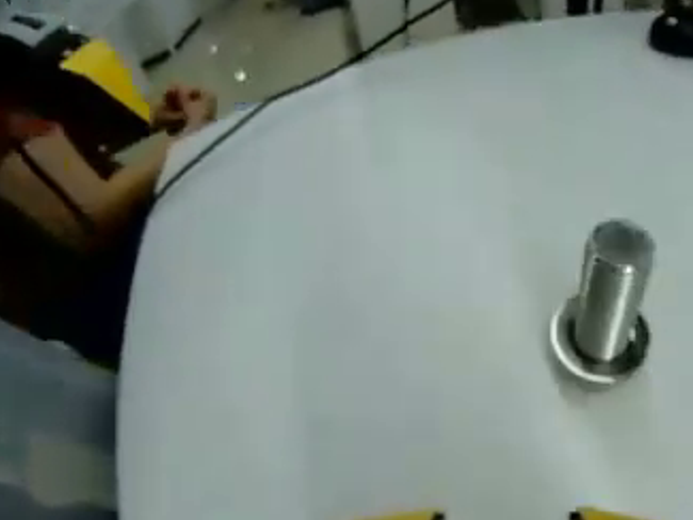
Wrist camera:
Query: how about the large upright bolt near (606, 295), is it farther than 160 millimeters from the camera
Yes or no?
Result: No.
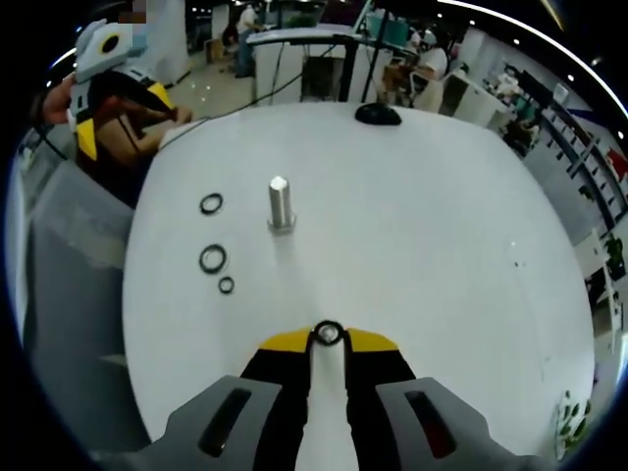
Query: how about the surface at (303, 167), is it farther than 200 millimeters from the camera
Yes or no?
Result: Yes.
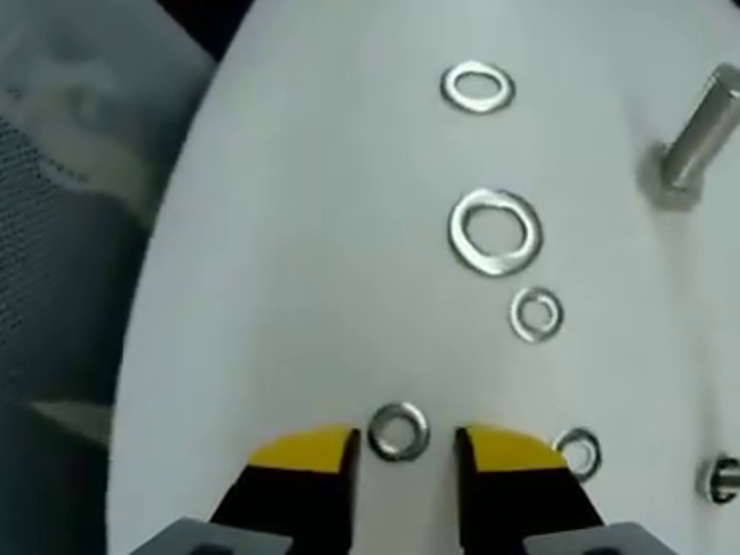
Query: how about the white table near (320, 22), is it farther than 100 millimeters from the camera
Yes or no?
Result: Yes.
